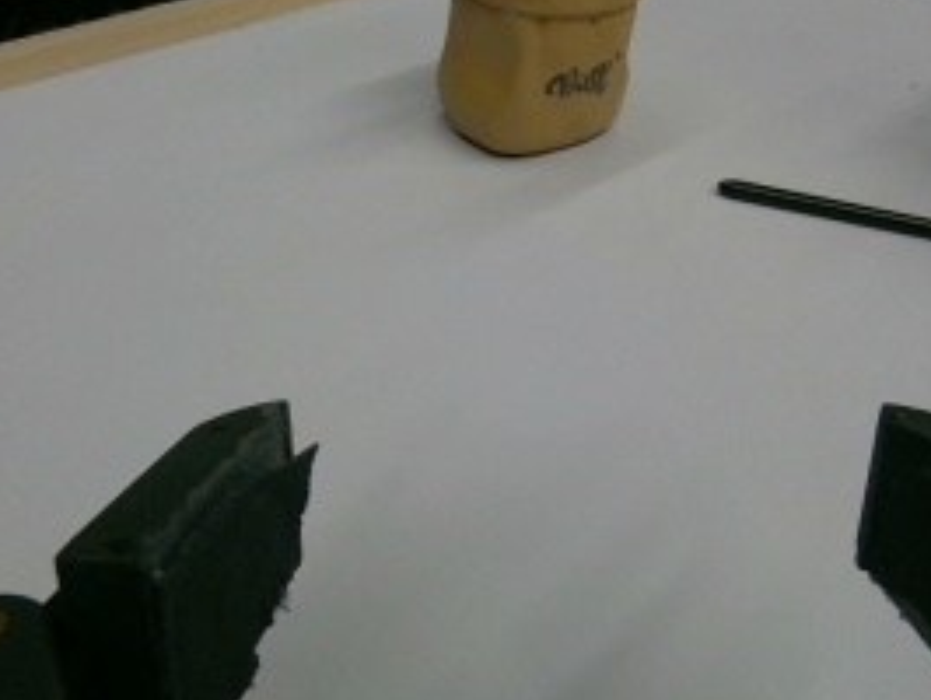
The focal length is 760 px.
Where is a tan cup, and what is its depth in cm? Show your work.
Location: (533, 75)
Edge pixels: (442, 66), (628, 66)
Size in pixels = 628 - 442 = 186 px
Real size ≈ 8.0 cm
Distance = focal length × real size / size in pixels = 760 × 8.0 / 186 = 32.7 cm
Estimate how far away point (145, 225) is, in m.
0.28
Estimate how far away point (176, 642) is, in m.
0.07
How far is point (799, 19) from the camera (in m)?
0.46
